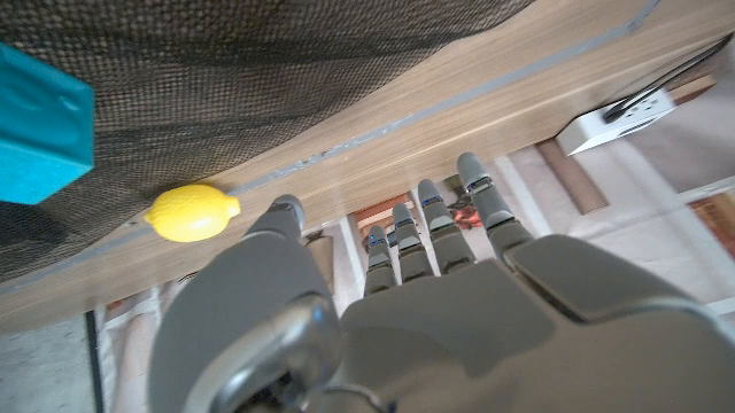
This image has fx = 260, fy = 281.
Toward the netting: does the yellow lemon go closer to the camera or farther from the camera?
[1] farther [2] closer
2

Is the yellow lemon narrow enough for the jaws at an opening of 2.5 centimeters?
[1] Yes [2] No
2

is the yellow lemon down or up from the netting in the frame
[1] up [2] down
2

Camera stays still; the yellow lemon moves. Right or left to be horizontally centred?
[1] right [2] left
1

